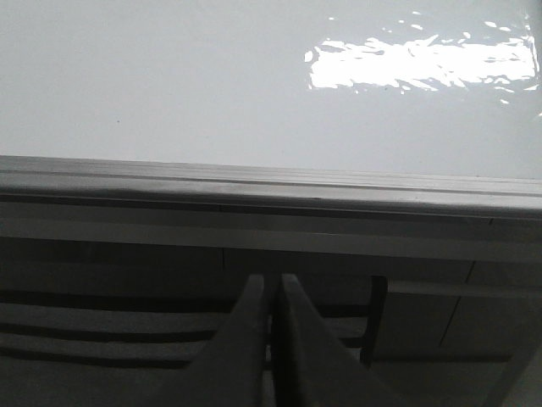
Camera distance of the surface at (x=271, y=184)? Reply in plain English.

Looking through the camera, the surface at (x=271, y=184) is about 9.2in away.

does the surface at (x=295, y=237) sit further than 20in away from the lens

nope

From this vantage point, how far off is the surface at (x=388, y=47)? Reply in plain English.

The depth of the surface at (x=388, y=47) is 9.7in.

Taking depth into account, what's the distance between the surface at (x=271, y=184) and the surface at (x=306, y=123)? Reply in plain English.

The Euclidean distance from the surface at (x=271, y=184) to the surface at (x=306, y=123) measures 1.6in.

Estimate the distance from the camera to the surface at (x=306, y=123). Reply in plain English.

From where the picture was taken, the surface at (x=306, y=123) is about 9.5in away.

How distant is the surface at (x=223, y=162) from the surface at (x=482, y=108)? Reply in plain English.

Measured in 3D, the distance from the surface at (x=482, y=108) to the surface at (x=223, y=162) is 5.9in.

